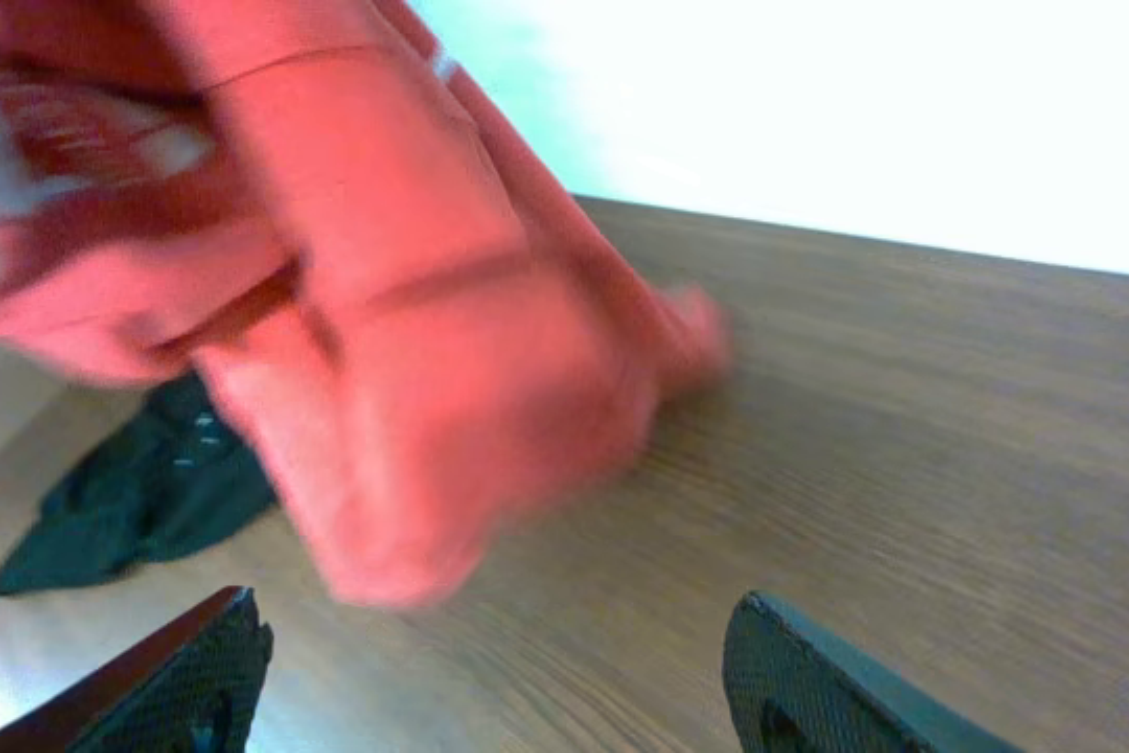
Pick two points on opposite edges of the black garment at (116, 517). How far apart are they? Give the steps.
Real span ~ 25.9 cm
Endpoints: (13, 593), (233, 433)
Apparent span = sqrt((233 - 13)**2 + (593 - 433)**2) = 272 px
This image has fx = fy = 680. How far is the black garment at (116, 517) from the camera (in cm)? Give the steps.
Distance from the camera = focal length * real span / apparent span = 680 * 25.9 / 272 = 64.8 cm
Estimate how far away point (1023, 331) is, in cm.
41.8
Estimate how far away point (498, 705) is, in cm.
40.0
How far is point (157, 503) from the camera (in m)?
0.615
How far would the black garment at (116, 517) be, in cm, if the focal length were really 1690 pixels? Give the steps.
Distance from the camera = focal length * real span / apparent span = 1690 * 25.9 / 272 = 160.9 cm
